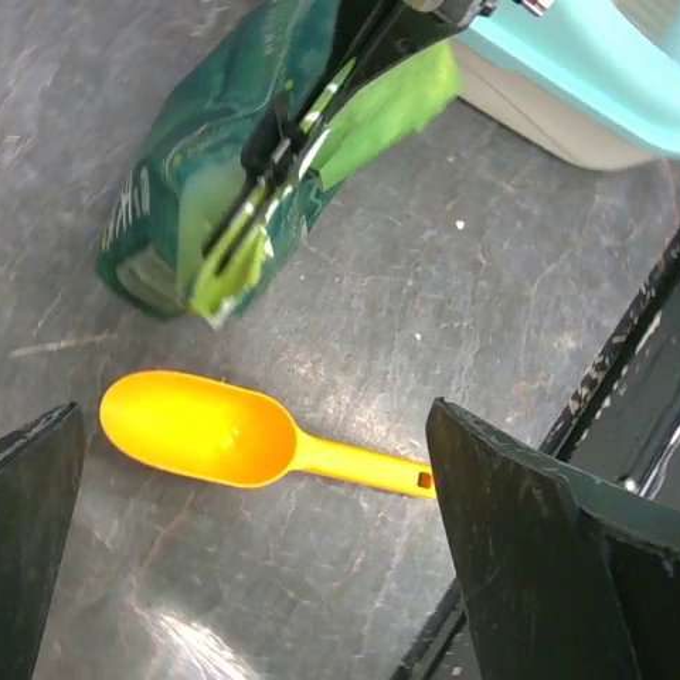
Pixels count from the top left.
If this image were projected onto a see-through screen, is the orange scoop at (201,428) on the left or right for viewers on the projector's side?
left
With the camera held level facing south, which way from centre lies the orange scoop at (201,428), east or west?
east
